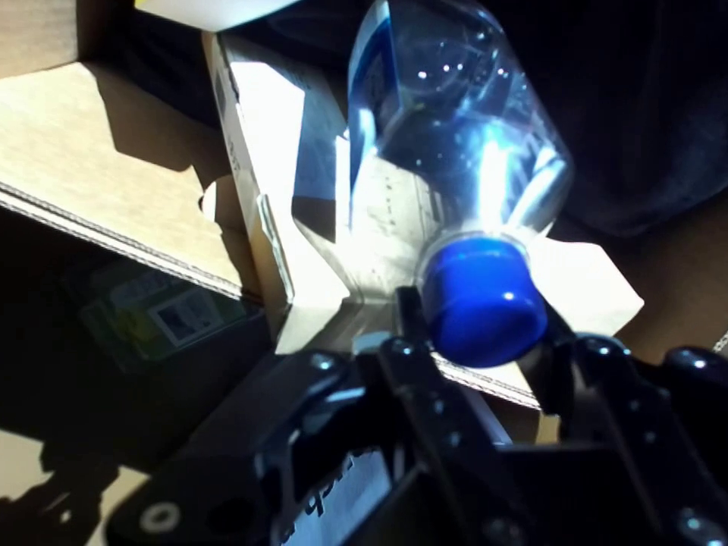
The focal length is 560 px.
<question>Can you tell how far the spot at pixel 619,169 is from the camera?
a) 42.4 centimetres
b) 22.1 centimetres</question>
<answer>b) 22.1 centimetres</answer>
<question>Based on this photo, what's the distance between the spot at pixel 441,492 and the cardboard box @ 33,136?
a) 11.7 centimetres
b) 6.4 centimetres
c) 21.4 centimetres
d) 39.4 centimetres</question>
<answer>c) 21.4 centimetres</answer>
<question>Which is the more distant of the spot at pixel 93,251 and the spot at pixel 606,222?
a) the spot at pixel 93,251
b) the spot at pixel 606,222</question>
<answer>a) the spot at pixel 93,251</answer>
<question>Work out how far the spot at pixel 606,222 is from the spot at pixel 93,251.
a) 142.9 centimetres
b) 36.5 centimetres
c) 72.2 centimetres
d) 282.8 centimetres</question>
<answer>b) 36.5 centimetres</answer>
